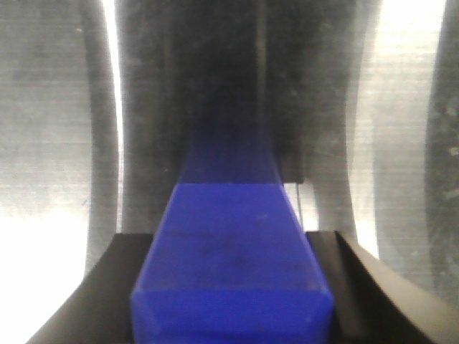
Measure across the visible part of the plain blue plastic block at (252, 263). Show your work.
True span: about 3.8 cm
Endpoints: (144, 263), (317, 263)
Span in the image = 317 - 144 = 173 px
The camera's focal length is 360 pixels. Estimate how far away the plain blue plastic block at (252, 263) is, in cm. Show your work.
Depth = focal length * true span / span in the image = 360 * 3.8 / 173 = 7.9 cm
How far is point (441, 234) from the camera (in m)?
0.152
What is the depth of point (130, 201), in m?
0.147
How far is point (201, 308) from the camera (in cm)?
7.1
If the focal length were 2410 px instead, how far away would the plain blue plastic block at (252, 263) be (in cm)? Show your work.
Depth = focal length * true span / span in the image = 2410 * 3.8 / 173 = 52.9 cm
